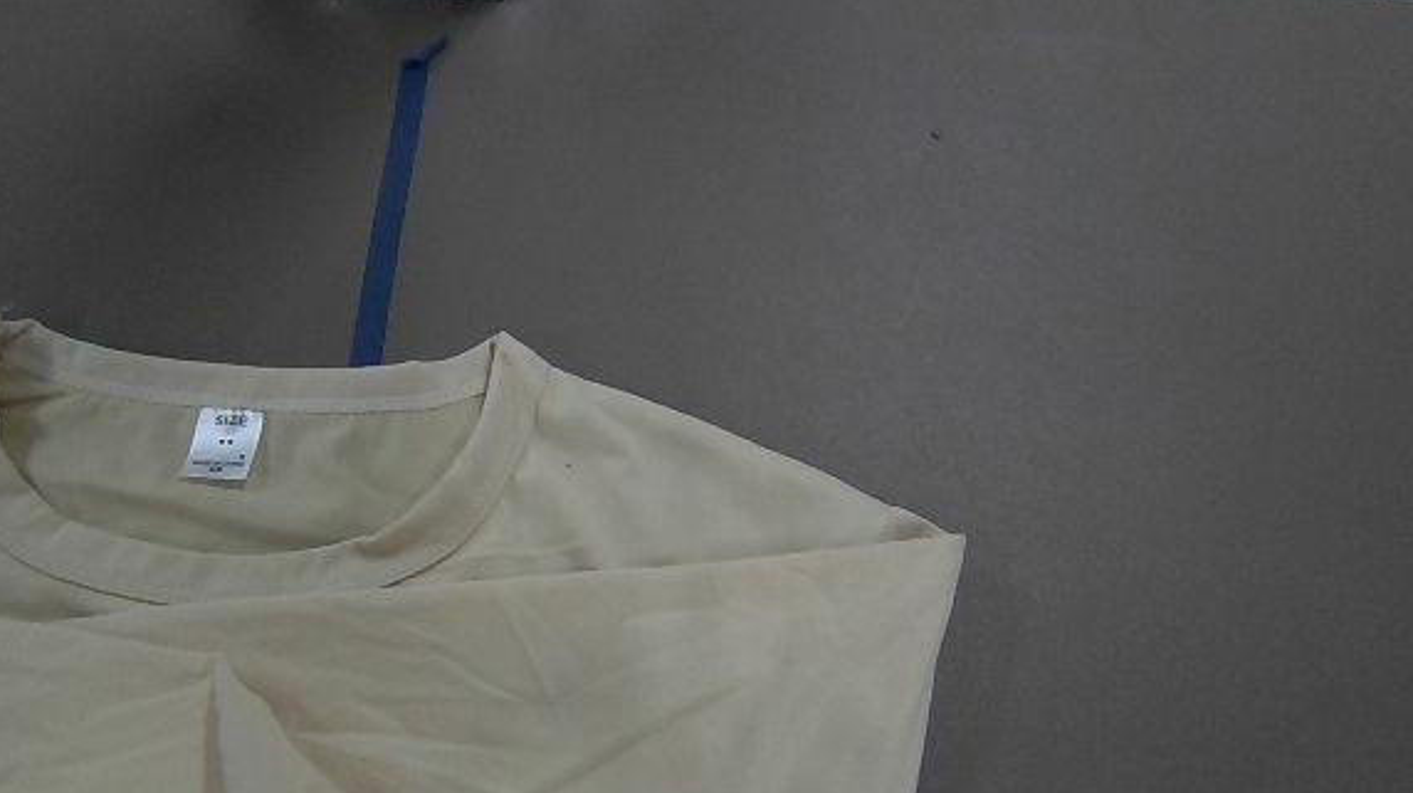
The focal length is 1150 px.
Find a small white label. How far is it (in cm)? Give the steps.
Pixel: (223, 443)
Edge pixels: (213, 477), (232, 408)
Apparent size = √((232 - 213)² + (477 - 408)²) = 72 px
Real size ≈ 2.3 cm
Depth = focal length × real size / apparent size = 1150 × 2.3 / 72 = 36.7 cm
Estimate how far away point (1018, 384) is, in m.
0.362
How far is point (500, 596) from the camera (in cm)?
33.2
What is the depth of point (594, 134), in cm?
40.1
